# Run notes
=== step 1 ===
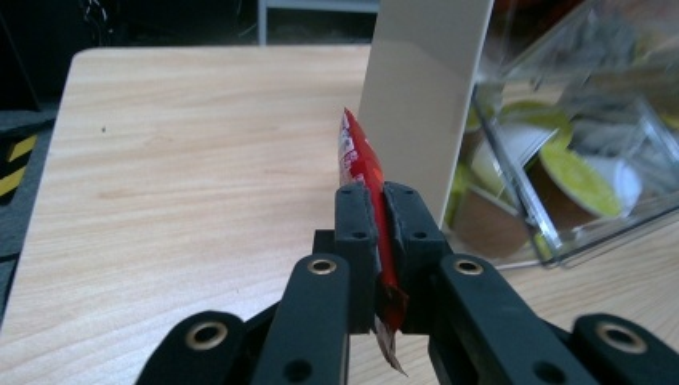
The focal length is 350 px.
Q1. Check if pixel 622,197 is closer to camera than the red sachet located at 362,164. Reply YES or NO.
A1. NO

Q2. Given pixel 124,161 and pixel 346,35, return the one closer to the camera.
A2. Pixel 124,161

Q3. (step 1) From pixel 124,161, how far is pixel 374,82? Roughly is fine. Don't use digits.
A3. Two hundred millimetres

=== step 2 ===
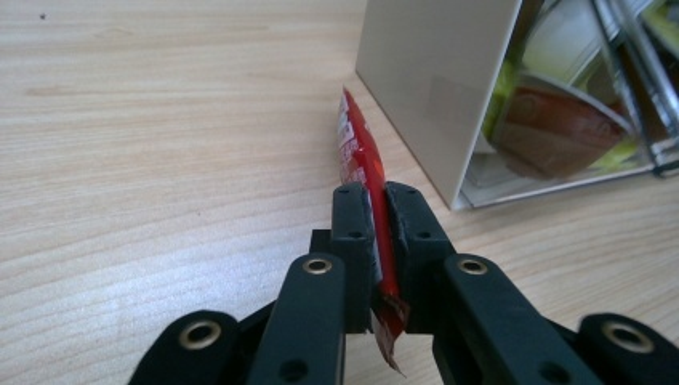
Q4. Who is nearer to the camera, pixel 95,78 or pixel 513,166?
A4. Pixel 513,166

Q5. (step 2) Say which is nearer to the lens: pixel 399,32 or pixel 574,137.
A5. Pixel 574,137

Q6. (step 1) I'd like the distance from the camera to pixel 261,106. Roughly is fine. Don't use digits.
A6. Three hundred forty-eight millimetres

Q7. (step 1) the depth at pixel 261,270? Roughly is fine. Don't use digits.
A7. Two hundred twenty-one millimetres

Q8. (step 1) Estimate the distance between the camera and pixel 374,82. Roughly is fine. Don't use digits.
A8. Two hundred forty millimetres

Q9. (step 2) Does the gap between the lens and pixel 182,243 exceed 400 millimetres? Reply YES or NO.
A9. NO

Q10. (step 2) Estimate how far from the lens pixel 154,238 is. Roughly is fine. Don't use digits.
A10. One hundred forty-seven millimetres

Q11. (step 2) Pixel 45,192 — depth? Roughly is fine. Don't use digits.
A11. One hundred fifty-one millimetres

